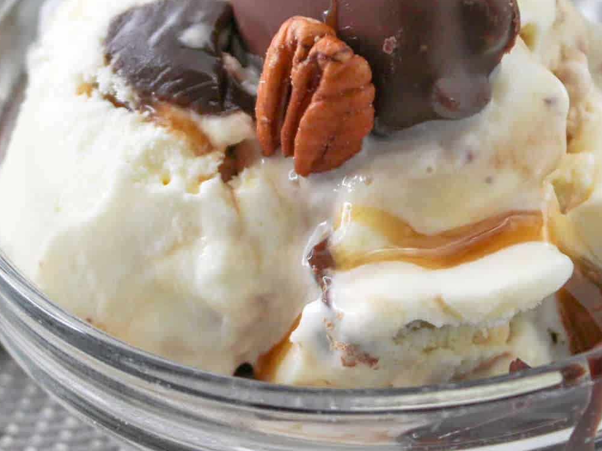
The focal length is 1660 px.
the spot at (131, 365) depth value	248 mm
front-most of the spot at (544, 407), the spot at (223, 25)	The spot at (544, 407)
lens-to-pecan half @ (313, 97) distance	252 mm
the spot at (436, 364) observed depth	255 mm
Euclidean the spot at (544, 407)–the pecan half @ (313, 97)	57 mm
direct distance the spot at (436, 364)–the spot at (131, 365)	46 mm
